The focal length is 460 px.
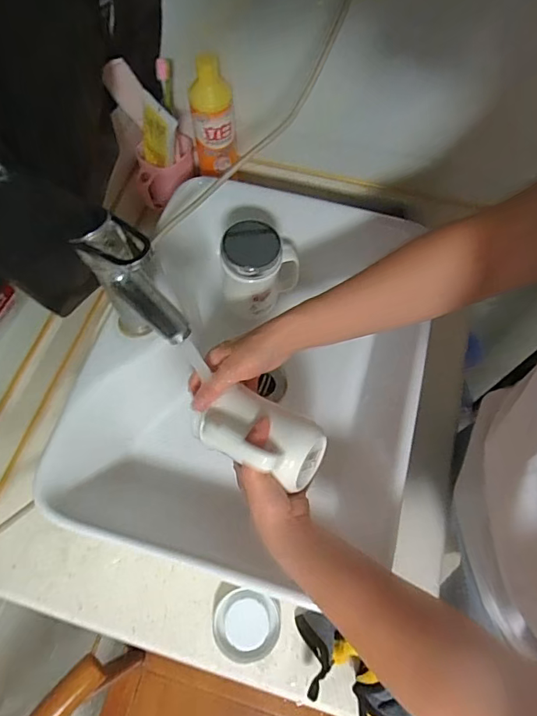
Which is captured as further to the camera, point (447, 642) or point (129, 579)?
point (129, 579)

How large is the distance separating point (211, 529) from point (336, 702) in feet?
0.743

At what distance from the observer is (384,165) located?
0.713 metres

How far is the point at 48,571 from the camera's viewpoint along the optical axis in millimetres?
551

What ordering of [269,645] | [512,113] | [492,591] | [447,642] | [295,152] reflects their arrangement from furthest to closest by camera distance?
[295,152]
[512,113]
[269,645]
[492,591]
[447,642]

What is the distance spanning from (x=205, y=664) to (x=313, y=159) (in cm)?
69.2

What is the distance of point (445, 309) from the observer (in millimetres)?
453

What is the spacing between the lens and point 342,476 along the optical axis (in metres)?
0.576

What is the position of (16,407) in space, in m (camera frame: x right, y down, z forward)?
(-0.330, 0.064, 0.604)

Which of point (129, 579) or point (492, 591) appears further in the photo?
point (129, 579)

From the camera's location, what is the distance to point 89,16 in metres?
0.507

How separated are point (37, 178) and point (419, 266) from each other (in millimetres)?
345

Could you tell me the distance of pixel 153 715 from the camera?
76.0 centimetres

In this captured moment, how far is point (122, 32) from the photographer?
1.840ft

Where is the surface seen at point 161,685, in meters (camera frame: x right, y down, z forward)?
(-0.183, 0.558, 0.786)

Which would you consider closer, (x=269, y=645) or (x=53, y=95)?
(x=269, y=645)

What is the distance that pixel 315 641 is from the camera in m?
0.508

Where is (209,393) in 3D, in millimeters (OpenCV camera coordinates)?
(-60, 37, 472)

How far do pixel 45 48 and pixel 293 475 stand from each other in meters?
0.553

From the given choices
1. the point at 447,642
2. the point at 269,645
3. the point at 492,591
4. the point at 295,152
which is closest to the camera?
the point at 447,642

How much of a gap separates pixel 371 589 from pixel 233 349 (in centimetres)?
25.3

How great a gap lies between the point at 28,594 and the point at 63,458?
187 mm

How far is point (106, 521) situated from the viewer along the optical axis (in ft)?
1.741
